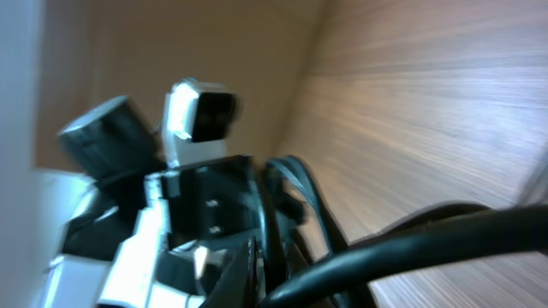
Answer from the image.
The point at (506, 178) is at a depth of 31.7cm.
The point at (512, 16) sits 34.8cm from the camera.
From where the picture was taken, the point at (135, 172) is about 26.5cm away.
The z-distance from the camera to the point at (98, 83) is 78.2cm.
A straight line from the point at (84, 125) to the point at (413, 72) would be 48.9cm long.
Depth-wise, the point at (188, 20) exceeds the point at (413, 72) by 31.1cm.
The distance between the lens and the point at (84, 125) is 23.7cm.
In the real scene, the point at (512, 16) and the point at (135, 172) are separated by 48.2cm, point to point.
